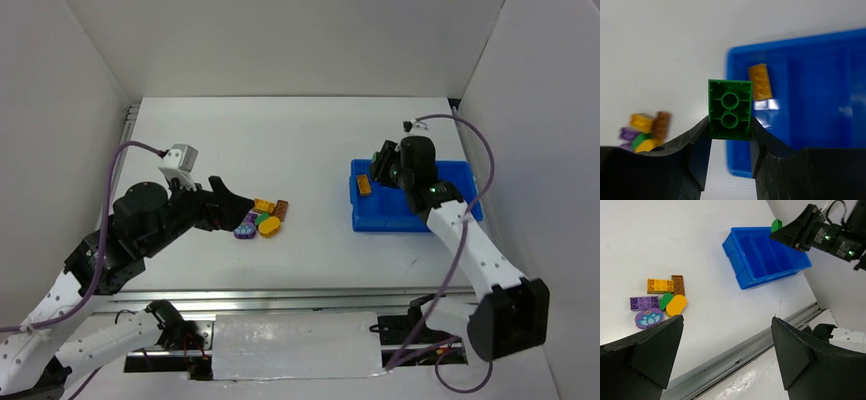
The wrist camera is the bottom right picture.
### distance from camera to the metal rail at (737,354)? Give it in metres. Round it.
Roughly 0.50m.

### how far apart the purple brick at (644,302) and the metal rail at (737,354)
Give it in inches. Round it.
Roughly 12in.

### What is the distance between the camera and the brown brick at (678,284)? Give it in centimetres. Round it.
Roughly 47cm.

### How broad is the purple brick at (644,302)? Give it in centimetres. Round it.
Roughly 3cm.

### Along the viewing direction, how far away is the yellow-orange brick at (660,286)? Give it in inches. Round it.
Roughly 17in.

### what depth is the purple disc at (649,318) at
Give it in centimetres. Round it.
Roughly 38cm.

